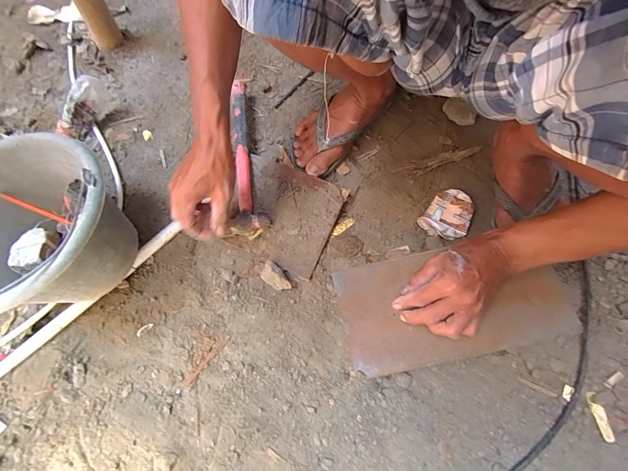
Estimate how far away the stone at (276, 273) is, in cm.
50.0
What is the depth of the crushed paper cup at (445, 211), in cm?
51.6
